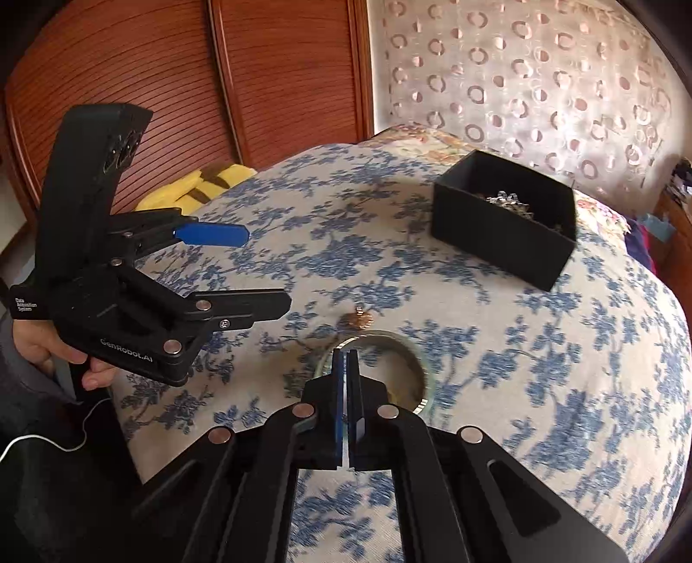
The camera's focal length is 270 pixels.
Distance of the spot at pixel (187, 365) from the lens?
8.4 cm

Distance of the spot at pixel (348, 508) from the lens?
10.6 cm

Distance of the spot at pixel (439, 301) from the lens?
18.9 cm

Distance of the spot at pixel (285, 224) from the lens?
27.4 cm

Distance of the spot at pixel (269, 165) from the lens?
92.1 cm

Distance of the spot at pixel (347, 342) from the lens?
17.0 cm

